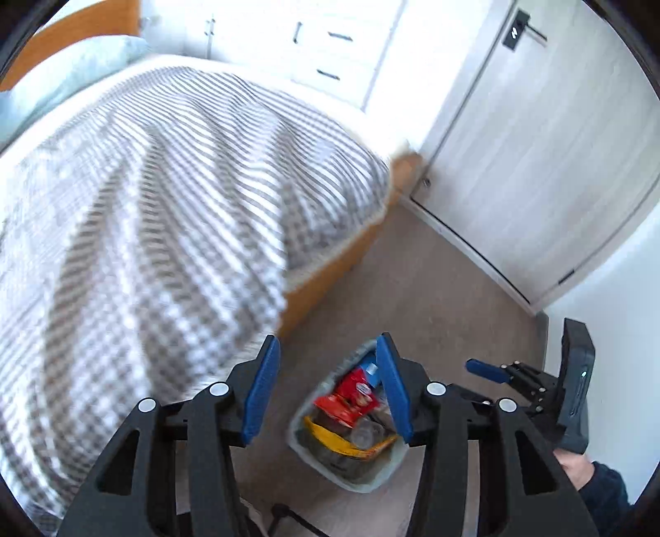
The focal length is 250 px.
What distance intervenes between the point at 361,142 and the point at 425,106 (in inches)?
25.83

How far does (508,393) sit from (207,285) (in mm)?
1056

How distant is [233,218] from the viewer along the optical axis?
237 mm

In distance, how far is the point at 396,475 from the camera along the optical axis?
20.66 inches

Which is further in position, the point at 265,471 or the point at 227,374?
the point at 265,471

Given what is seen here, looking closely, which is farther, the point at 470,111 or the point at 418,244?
the point at 418,244

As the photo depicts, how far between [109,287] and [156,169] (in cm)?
18.1

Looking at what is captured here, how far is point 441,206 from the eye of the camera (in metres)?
1.030

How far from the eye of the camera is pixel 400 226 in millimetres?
1047

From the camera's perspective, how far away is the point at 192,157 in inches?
11.37

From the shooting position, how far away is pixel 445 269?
0.979 metres

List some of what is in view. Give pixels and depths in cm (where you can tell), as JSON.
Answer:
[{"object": "yellow wrapper", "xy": [330, 438], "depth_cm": 36.7}, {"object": "grey checked blanket", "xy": [165, 185], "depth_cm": 25.3}, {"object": "white door", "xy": [536, 145]}, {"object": "red wrapper", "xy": [350, 400], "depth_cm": 47.5}, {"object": "grey waste bin", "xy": [359, 483], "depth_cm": 36.4}]

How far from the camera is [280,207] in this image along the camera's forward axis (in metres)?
0.241

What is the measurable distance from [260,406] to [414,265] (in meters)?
0.942

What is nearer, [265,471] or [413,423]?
[413,423]

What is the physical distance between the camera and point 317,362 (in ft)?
2.174

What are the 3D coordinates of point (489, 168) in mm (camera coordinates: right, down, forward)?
(641, -427, 780)

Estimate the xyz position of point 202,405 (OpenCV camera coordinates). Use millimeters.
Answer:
(-39, 40, 66)
